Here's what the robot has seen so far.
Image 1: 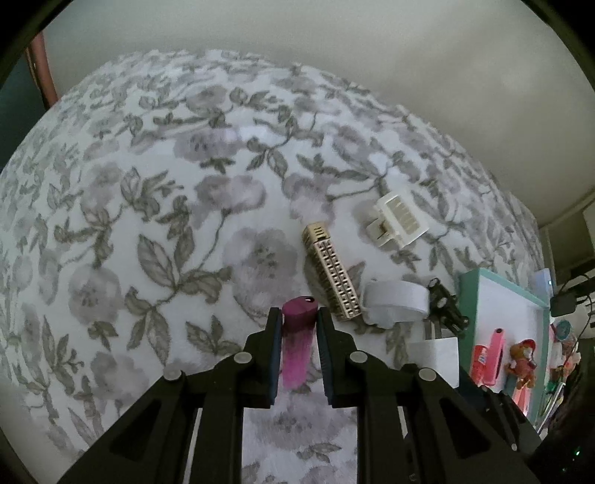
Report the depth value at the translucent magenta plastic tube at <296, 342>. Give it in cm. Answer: About 11.9 cm
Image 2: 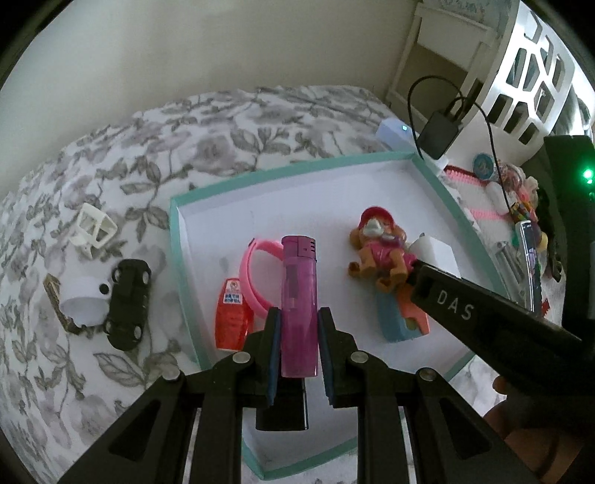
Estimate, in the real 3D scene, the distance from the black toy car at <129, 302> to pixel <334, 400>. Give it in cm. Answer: About 16.0 cm
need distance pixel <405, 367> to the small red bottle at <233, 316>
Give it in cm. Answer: About 14.4 cm
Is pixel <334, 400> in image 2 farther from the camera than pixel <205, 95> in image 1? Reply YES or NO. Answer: NO
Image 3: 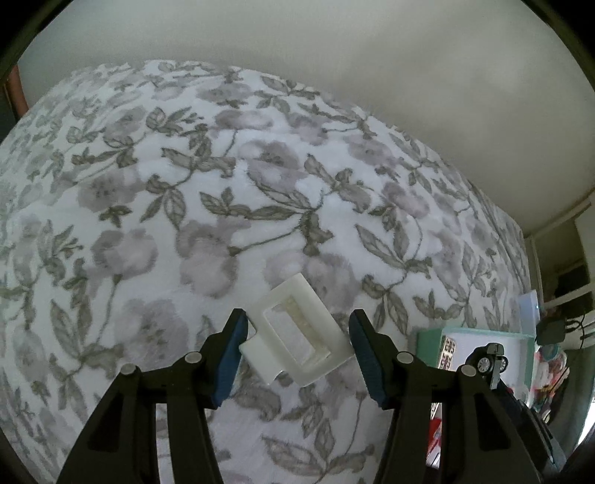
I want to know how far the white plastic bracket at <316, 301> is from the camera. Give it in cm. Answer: About 10.9 cm
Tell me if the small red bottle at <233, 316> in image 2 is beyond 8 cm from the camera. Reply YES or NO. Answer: YES
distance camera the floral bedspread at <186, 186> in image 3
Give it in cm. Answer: About 17.6 cm
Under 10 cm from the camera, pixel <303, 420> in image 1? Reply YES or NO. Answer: NO
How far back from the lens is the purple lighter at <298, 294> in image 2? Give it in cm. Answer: About 12.2 cm
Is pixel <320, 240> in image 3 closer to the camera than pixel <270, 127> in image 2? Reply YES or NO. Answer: YES
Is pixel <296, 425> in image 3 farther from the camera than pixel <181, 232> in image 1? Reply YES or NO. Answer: NO
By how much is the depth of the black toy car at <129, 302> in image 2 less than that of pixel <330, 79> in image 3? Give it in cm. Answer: 15.5 cm
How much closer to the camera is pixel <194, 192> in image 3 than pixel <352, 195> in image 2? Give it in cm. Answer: 5.5 cm
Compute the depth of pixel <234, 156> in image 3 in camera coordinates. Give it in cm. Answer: About 19.9 cm
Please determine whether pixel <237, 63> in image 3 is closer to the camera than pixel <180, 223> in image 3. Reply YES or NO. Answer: NO
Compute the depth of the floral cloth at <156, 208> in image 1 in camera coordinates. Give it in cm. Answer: About 17.9 cm
